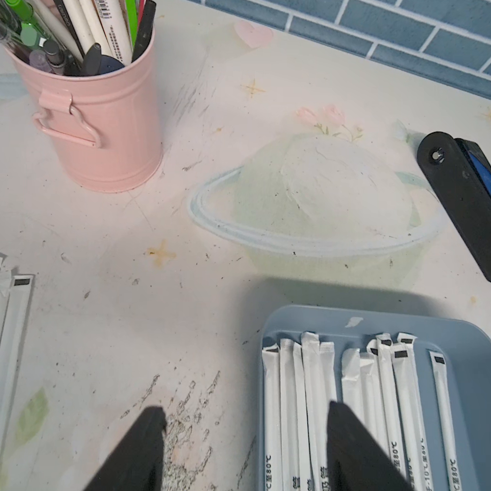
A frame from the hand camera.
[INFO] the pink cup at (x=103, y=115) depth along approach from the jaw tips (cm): 16.2
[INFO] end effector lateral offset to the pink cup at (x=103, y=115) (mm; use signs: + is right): -94
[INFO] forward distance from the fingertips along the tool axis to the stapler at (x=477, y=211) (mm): 233
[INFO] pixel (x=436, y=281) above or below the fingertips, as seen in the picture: above
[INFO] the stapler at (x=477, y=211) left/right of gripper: right
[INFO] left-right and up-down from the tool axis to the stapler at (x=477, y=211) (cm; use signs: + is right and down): 23.5, 4.7
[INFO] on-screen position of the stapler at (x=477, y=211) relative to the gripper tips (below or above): above
